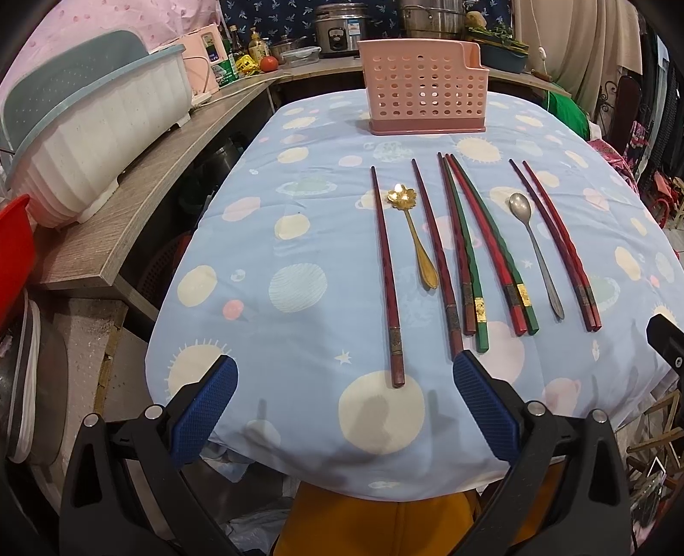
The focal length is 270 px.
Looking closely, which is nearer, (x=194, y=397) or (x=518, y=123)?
(x=194, y=397)

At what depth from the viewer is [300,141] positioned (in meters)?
0.366

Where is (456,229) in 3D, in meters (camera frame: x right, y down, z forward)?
(0.099, -0.042, 0.212)

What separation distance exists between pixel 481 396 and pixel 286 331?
0.138 m

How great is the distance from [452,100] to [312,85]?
25.73 inches

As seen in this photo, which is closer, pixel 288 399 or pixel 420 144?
pixel 288 399

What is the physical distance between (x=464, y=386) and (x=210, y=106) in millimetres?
669

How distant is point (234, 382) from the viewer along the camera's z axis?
0.356 ft

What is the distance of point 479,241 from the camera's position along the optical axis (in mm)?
205

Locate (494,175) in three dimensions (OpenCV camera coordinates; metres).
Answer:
(0.178, -0.120, 0.256)

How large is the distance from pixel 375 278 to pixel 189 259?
19.7 centimetres

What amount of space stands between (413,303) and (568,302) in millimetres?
135

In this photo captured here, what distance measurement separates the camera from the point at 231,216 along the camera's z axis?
27.9 centimetres

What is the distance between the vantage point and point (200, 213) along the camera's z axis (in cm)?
57.4

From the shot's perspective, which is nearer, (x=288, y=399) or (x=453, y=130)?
(x=288, y=399)

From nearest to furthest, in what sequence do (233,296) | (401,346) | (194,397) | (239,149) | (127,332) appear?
(194,397)
(401,346)
(233,296)
(127,332)
(239,149)

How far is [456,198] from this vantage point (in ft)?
0.770

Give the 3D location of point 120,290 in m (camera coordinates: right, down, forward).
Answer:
(-0.261, 0.015, 0.230)

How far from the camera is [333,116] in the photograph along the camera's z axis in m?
0.417

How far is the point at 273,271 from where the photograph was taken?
220 mm

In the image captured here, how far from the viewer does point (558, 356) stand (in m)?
0.134

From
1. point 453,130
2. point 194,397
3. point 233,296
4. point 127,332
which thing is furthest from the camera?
point 453,130

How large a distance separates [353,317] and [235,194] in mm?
232
